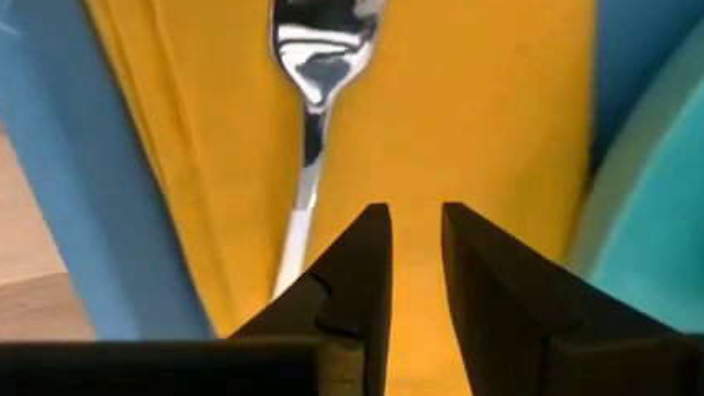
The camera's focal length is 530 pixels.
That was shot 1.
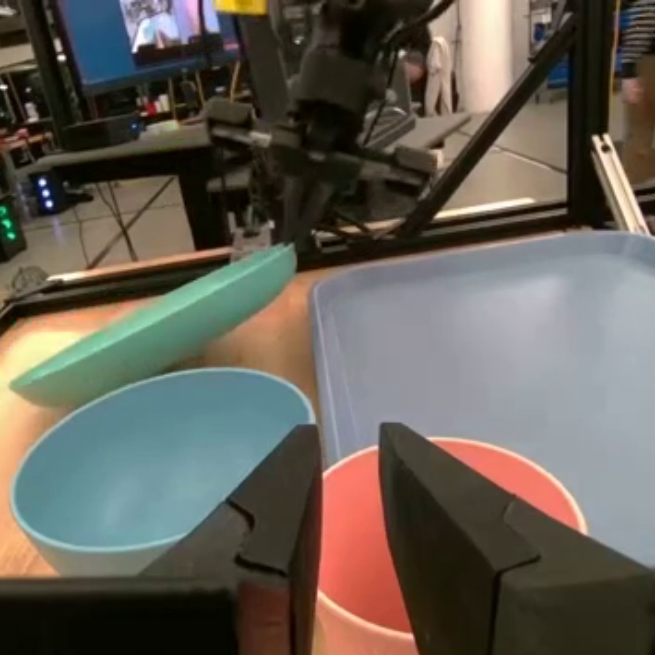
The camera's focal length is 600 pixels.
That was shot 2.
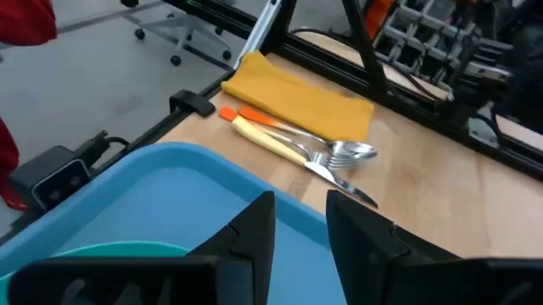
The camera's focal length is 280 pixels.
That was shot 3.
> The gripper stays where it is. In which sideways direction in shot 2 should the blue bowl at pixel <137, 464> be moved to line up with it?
Right
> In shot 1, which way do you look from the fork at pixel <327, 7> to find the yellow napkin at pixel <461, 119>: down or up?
Down
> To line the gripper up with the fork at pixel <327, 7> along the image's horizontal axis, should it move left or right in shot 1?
Left
